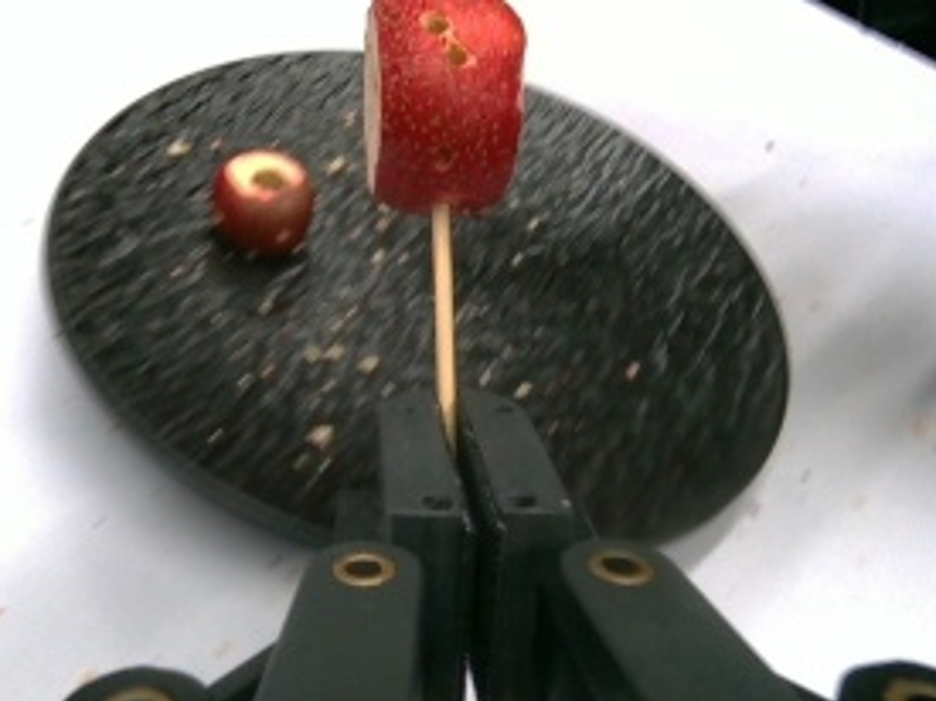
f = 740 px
Suppose the picture is rotated 270 degrees clockwise. Is the round black plate seen at (x=243, y=355) then in the bottom or top half? Bottom
Suppose a toy car drives from the small cored fruit seen at (x=263, y=195) straight to the photo's right side. Does it have to cross the middle of the photo? Yes
